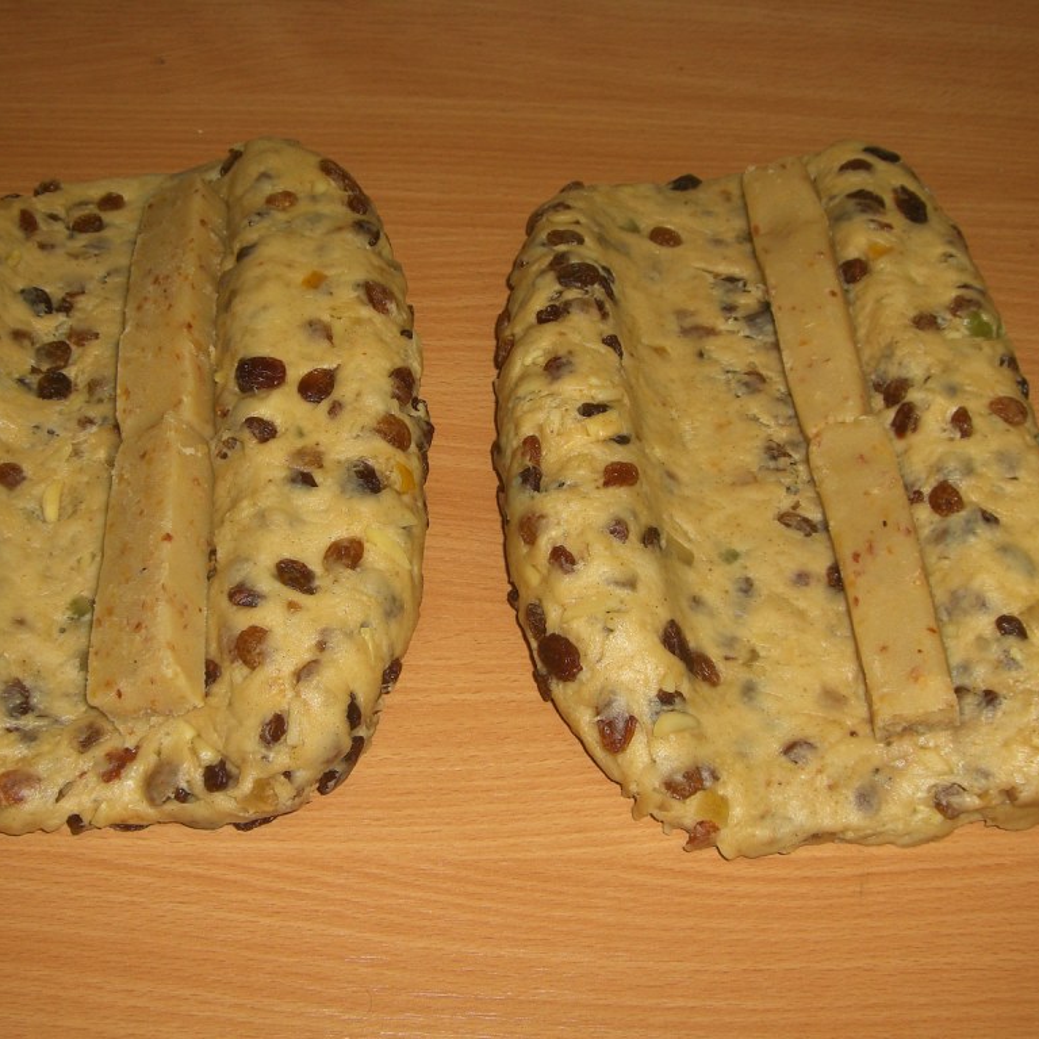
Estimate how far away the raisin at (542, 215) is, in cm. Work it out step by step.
Edges: (525, 233), (570, 204)
Real size ~ 2.3 cm
Size in the image = sqrt((570 - 525)**2 + (233 - 204)**2) = 54 px
Focal length ~ 1520 px
Depth = focal length * real size / size in the image = 1520 * 2.3 / 54 = 64.7 cm
